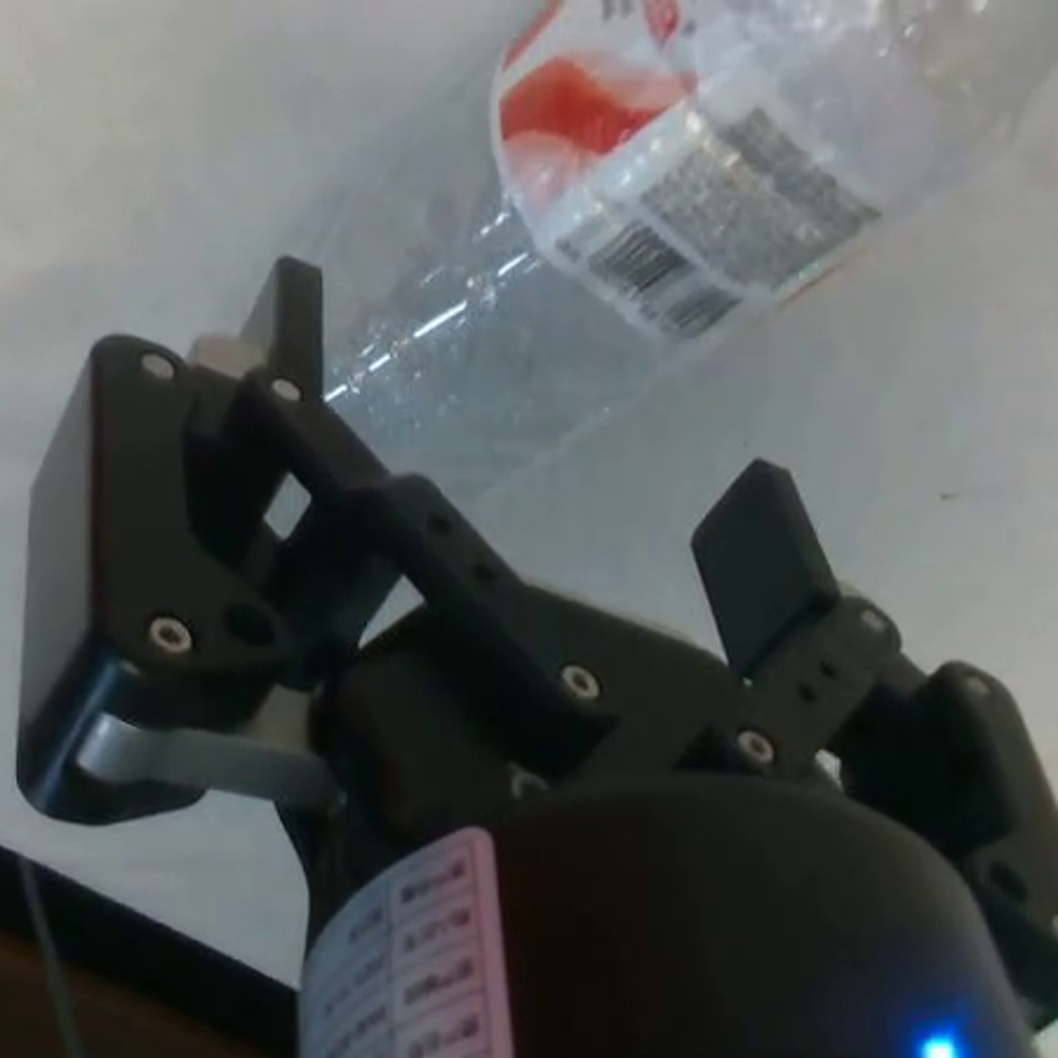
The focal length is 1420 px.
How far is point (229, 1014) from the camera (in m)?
1.02
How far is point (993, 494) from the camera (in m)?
0.38
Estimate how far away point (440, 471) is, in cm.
30.1
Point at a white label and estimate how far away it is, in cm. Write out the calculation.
Location: (668, 182)
Opposite edges: (544, 251), (768, 76)
Apparent span = √((768 - 544)² + (251 - 76)²) = 284 px
Physical span ≈ 4.6 cm
Distance from the camera = focal length · physical span / apparent span = 1420 · 4.6 / 284 = 23.0 cm
